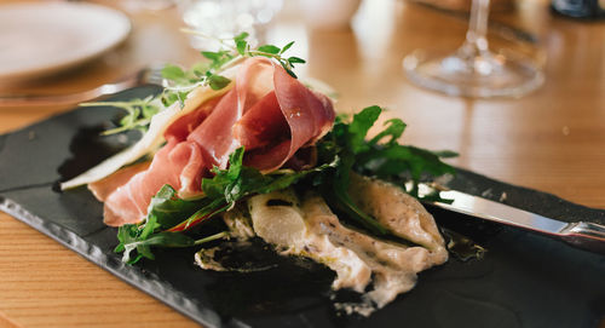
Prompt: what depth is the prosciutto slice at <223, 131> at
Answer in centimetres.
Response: 42.1 centimetres

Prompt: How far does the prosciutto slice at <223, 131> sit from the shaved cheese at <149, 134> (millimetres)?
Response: 36 millimetres

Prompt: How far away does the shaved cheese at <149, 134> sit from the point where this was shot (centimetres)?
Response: 43.5 centimetres

